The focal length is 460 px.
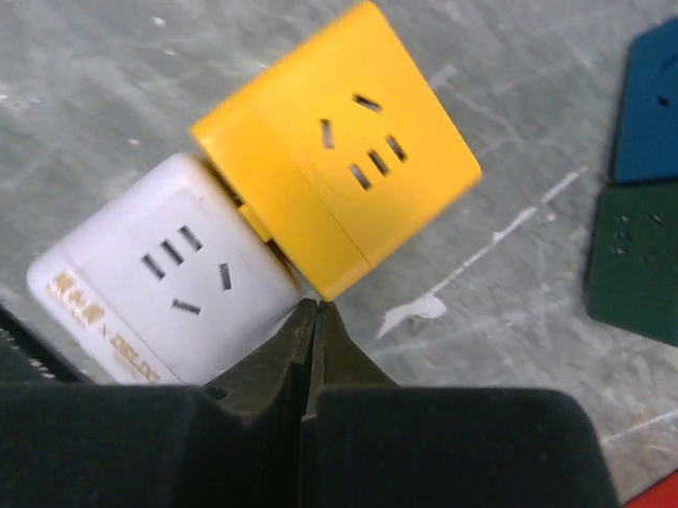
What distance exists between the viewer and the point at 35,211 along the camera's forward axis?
0.568 feet

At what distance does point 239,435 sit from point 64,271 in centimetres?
9.6

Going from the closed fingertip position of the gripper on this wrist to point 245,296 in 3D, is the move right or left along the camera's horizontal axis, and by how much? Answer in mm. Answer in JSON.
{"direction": "left", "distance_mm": 18}

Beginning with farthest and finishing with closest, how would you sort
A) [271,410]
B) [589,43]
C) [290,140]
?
1. [589,43]
2. [290,140]
3. [271,410]

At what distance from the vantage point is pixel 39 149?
0.554ft

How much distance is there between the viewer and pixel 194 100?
0.172m

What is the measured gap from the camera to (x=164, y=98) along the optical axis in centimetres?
17.0

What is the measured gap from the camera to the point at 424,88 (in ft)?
0.397

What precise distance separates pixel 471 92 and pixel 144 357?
0.502 ft

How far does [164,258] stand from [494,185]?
13.6 cm

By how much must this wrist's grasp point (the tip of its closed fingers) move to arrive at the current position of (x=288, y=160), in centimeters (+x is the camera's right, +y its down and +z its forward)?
(-0.6, -4.2, -3.1)

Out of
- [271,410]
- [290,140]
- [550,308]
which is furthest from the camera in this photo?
[550,308]

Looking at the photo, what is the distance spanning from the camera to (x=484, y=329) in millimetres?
207

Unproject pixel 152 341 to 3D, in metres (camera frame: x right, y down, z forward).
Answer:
(-0.050, 0.023, 0.122)

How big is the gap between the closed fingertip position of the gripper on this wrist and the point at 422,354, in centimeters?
7.6

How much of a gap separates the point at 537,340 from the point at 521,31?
0.435 feet

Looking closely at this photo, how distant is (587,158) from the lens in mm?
195

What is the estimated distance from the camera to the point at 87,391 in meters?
0.034

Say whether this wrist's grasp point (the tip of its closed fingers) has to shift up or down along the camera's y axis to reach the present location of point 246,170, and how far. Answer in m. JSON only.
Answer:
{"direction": "up", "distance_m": 0.039}

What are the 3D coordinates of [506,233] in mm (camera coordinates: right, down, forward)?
(72, -9, 198)

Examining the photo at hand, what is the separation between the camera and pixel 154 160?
0.175m

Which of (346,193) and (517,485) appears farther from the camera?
(346,193)

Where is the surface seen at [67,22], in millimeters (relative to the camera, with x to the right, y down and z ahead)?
(-97, -83, 161)

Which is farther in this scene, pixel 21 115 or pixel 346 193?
pixel 21 115

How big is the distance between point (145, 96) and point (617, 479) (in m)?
0.283

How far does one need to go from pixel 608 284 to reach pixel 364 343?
4.03 inches

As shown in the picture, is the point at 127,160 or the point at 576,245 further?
the point at 576,245
